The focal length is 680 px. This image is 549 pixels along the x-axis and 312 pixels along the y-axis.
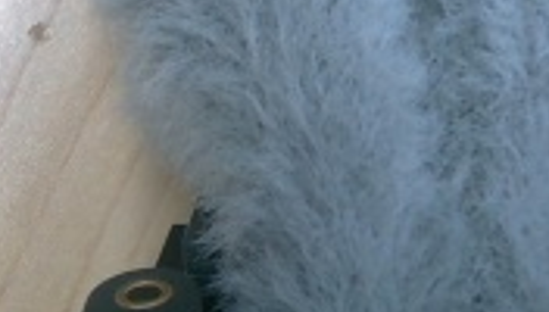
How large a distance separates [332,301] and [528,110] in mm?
32

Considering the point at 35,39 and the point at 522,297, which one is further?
the point at 35,39

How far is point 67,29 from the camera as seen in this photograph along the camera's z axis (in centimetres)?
13.1

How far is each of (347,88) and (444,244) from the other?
0.070ft

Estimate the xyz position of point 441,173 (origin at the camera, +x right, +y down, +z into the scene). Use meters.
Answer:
(0.019, 0.002, 0.077)

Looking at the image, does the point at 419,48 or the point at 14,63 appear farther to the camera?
the point at 14,63

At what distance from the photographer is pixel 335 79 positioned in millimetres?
80

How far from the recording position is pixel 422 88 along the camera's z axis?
3.13 inches

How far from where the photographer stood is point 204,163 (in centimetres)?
8.7

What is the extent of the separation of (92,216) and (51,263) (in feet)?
0.034

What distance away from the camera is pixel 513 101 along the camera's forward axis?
77 mm

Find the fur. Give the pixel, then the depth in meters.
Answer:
(397,213), 0.076 meters

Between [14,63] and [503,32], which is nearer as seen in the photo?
[503,32]

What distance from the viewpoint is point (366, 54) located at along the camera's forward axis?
0.081 m

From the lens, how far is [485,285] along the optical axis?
0.073 m

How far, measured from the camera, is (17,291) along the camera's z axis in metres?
0.115

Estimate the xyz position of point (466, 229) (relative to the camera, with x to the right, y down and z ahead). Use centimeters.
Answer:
(2.2, 0.8, 7.5)

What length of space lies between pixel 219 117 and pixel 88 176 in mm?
48
